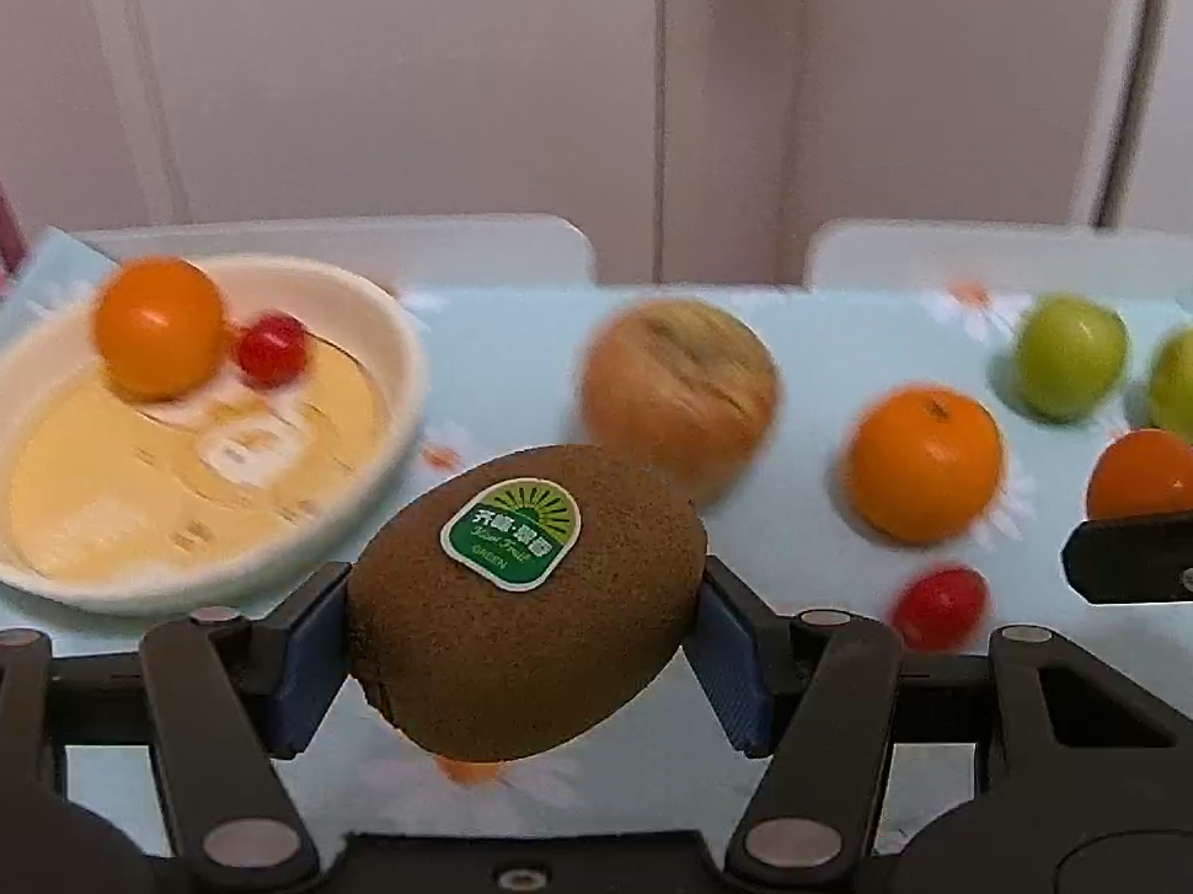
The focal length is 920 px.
Suppose a depth sensor's output is colored so far things are bright and near things are dark. Which of the kiwi or the loose tomato located at (x=939, y=605) shows up brighter?
A) the kiwi B) the loose tomato
B) the loose tomato
A puck slides from the cherry tomato located at (x=272, y=351) horizontally toward the left border of the image. Will it go over the image's central vertical line?
A) no B) yes
A) no
On a mirror-reversed display of this view, which side of the kiwi would the cherry tomato located at (x=272, y=351) show up on, right or left?
A) left B) right
B) right
Does nudging the kiwi toward the left edge of the picture mean closing in on the loose tomato located at (x=939, y=605) sideways?
A) no B) yes
A) no
In a depth image where larger numbers mean farther from the camera, which would have the smaller value, the cherry tomato located at (x=272, y=351) or the kiwi?
A) the kiwi B) the cherry tomato
A) the kiwi
For a person standing where the camera is and facing the same way, which hand, right or left, is farther from the loose tomato located at (x=939, y=605)?
A) left B) right
A) left
